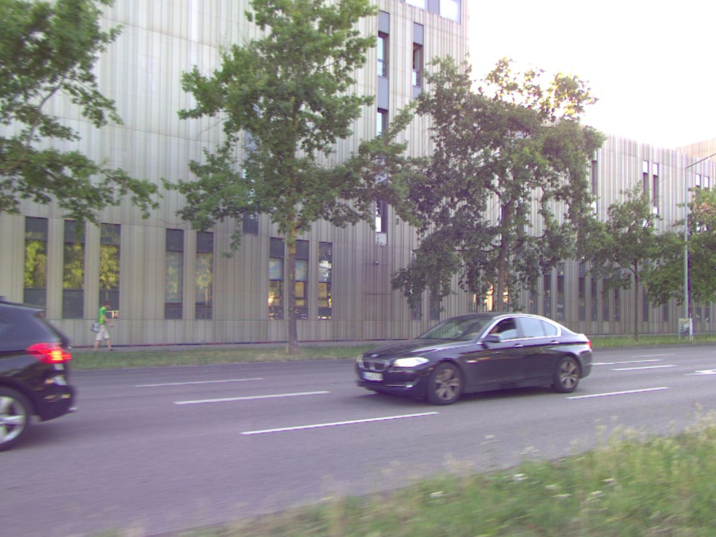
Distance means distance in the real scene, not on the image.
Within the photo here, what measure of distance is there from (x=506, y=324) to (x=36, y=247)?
17948mm

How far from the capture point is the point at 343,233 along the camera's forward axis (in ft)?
91.5

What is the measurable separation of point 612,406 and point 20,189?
20.6m

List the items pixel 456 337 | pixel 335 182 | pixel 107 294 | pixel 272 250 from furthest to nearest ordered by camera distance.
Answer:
pixel 272 250 > pixel 107 294 > pixel 335 182 > pixel 456 337

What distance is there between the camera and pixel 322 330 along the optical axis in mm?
26912

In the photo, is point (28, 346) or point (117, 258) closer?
point (28, 346)

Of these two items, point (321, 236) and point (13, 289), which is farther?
point (321, 236)

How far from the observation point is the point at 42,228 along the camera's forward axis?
20.4 meters

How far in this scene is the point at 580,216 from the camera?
76.0 ft

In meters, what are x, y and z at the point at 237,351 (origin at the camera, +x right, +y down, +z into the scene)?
(-3.81, 2.52, 17.34)

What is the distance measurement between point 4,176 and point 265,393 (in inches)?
483

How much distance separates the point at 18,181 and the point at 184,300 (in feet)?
26.8

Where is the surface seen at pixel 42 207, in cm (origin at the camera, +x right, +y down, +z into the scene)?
(-1187, -218, 2042)

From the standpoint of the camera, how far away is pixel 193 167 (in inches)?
766

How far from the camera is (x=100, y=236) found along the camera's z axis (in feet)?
70.6

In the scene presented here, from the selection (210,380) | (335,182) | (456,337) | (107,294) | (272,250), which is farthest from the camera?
(272,250)

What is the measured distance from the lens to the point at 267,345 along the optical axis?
20.5 meters

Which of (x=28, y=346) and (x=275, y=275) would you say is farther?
(x=275, y=275)

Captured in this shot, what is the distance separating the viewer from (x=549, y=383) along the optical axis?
433 inches

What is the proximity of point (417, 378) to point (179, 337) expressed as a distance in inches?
652

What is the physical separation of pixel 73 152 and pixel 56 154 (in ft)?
2.00

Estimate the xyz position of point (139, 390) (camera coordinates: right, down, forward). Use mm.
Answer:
(-4007, 2144, 9898)

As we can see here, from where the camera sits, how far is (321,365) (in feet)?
50.1
